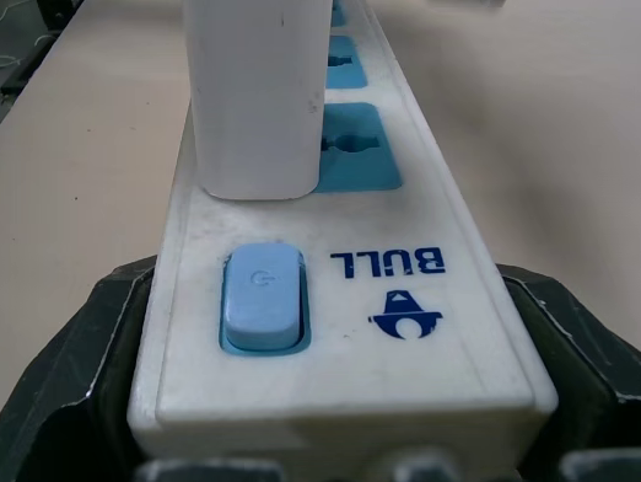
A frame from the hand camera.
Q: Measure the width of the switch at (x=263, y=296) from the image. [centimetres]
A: 1.1 centimetres
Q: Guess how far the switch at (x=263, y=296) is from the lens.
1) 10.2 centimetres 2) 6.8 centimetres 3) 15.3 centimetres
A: 2) 6.8 centimetres
